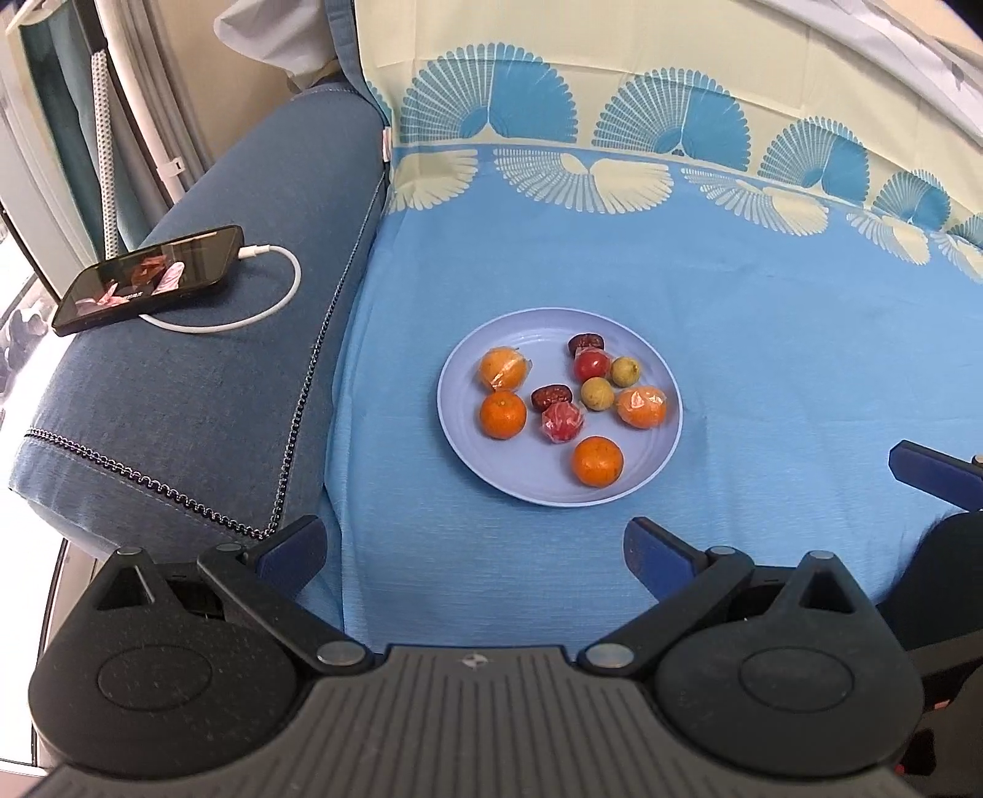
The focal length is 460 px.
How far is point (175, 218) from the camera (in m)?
0.318
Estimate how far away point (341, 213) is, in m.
0.436
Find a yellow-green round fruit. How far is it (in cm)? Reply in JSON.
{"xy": [595, 391], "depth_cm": 35.8}
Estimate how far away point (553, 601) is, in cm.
28.5
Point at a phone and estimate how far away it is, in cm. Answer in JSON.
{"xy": [152, 278], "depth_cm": 24.9}
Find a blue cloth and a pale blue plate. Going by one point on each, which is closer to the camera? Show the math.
Blue cloth: pixel (810, 353), depth ≈ 39.8 cm
Pale blue plate: pixel (527, 466), depth ≈ 34.2 cm
Compare the depths: 34.2 < 39.8
Closer: pale blue plate
